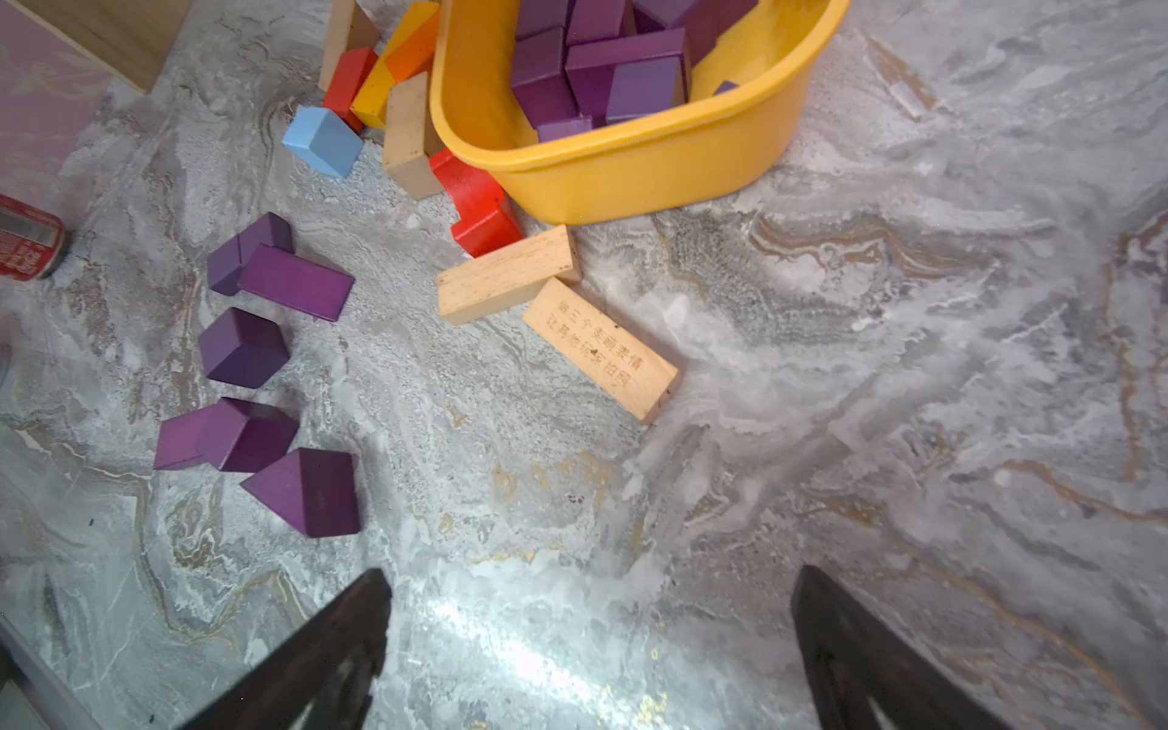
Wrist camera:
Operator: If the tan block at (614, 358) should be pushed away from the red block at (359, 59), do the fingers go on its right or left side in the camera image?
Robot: left
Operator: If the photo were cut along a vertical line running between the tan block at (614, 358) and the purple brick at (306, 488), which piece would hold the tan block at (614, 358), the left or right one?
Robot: right
